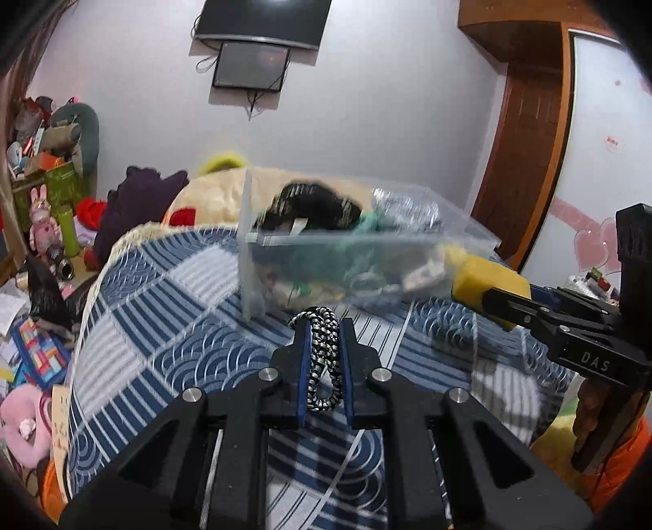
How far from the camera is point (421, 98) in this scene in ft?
4.736

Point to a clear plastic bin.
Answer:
(346, 261)

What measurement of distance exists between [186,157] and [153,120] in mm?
341

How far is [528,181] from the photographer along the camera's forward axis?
1465 mm

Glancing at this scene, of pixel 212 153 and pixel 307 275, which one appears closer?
pixel 307 275

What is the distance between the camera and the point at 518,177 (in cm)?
156.3

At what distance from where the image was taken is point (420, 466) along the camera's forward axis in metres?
0.040

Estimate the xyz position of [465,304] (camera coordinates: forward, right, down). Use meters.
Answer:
(0.164, 0.103, 0.030)

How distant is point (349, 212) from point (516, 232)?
2117 millimetres

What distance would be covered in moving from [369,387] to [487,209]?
242.8 centimetres

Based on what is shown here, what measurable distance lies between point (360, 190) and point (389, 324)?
19.5cm

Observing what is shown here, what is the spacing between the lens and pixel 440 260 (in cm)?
21.2

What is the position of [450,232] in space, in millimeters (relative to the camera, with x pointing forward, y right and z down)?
(297, 161, -41)

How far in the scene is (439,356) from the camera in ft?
0.599

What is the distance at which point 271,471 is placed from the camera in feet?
0.335

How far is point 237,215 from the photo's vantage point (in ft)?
1.932

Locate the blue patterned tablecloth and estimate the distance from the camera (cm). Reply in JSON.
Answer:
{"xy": [162, 326], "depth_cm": 16.8}

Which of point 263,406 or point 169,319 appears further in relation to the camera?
point 169,319

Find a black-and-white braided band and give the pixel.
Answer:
[323, 359]

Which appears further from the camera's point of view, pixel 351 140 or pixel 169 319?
pixel 351 140
